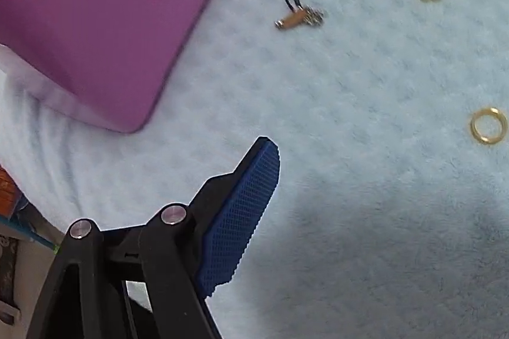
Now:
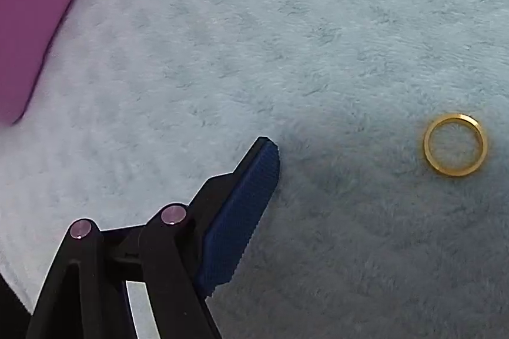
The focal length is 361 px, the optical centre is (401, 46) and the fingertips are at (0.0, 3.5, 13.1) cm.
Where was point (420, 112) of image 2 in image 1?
[467, 109]
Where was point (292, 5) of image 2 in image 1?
[381, 47]
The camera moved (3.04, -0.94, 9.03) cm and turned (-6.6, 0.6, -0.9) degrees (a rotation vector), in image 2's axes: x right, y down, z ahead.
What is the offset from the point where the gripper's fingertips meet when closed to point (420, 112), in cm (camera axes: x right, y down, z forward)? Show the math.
In image 1: (467, 109)
Lens distortion: small
With the camera's turn undone = (467, 109) rotated by (6.6, -0.6, 0.9) degrees = (462, 68)
Disparity in y = 68 - 112 = -44 px
Pixels from centre = 68 - 46 = 22 px
Depth = (focal length * move down - pixels from centre * move ahead) / disparity = (361 * (-0.94) - 22 * 9.03) / (-44) = (-339.34 - 198.66) / (-44) = -538 / (-44) = 12.2 cm
Right of the camera = (x - centre x) * depth / focal length = (420 - 401) * 12.2 / 361 = 0.6 cm
Down from the camera = (y - centre y) * depth / focal length = (112 - 46) * 12.2 / 361 = 2.2 cm
From the fingertips = (right, down, depth) - fingertips = (0.6, 2.2, 12.2) - (0.0, 3.5, 13.1) = (0.6, -1.3, -0.9) cm
Between the fingers? maybe
